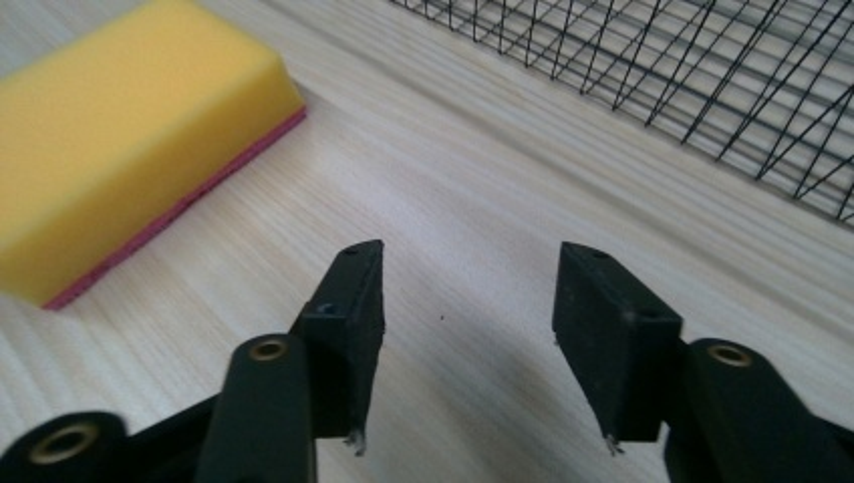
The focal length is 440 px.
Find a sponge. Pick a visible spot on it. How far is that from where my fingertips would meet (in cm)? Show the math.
Where the fingertips would meet: pixel (460, 275), depth ~ 11.2 cm
Sponge: pixel (150, 107), depth ~ 13.8 cm
Forward = object depth - fingertip depth = 13.8 - 11.2 = 2.6 cm
Right of the fingertips ~ -9.7 cm
Down from the fingertips ~ -5.1 cm
Distance = sqrt(forward**2 + right**2 + down**2) = sqrt(2.6**2 + (-9.7)**2 + (-5.1)**2) = 11.3 cm
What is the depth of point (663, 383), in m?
0.069
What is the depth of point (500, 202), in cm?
14.9
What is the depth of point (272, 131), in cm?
16.3
